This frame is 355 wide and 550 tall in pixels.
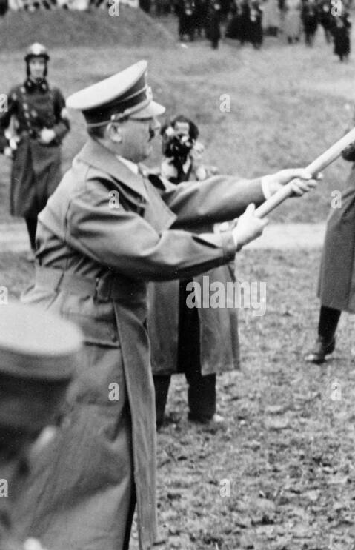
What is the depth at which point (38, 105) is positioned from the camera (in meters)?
11.9

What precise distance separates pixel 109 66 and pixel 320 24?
131 inches

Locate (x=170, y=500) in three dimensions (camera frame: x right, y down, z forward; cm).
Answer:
(-3, 102, 573)

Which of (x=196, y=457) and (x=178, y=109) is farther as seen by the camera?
(x=178, y=109)

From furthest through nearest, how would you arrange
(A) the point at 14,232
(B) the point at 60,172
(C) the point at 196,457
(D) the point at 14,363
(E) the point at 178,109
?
(E) the point at 178,109 > (A) the point at 14,232 > (B) the point at 60,172 > (C) the point at 196,457 > (D) the point at 14,363

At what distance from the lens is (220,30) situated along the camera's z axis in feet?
65.9

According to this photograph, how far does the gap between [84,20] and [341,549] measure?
16.1 m

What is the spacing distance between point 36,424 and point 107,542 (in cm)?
257

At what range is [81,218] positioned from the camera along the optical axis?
394 centimetres

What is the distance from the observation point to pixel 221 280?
275 inches

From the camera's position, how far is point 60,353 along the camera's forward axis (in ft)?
5.08

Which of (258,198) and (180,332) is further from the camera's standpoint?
(180,332)

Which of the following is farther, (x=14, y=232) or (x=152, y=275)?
(x=14, y=232)

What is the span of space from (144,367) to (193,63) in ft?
51.2

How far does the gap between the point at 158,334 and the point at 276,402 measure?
104 cm

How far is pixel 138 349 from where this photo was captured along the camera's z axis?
4103mm

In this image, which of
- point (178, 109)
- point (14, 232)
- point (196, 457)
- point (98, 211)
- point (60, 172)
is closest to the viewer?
point (98, 211)

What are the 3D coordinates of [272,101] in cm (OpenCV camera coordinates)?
(140, -255, 1887)

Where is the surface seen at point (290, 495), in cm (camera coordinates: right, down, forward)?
(52, 101, 579)

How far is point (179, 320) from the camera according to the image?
686 centimetres

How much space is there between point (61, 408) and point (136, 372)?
2.50m

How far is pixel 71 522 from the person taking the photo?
4.00m

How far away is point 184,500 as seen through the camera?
573 centimetres
